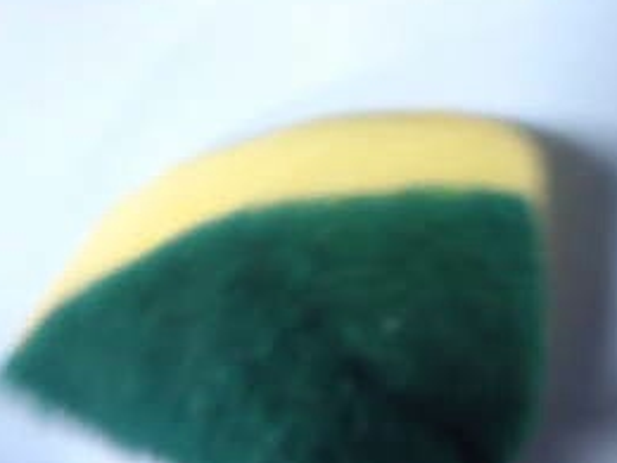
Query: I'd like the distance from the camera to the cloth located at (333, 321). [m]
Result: I'd say 0.134 m.
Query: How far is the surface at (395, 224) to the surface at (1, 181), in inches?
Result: roughly 2.2 in
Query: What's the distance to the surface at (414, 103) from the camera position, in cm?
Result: Its depth is about 14.2 cm.
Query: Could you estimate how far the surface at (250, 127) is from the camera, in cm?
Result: Estimated at 14.8 cm.
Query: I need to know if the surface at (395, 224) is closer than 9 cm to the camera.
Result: no
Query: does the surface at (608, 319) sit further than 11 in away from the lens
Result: no
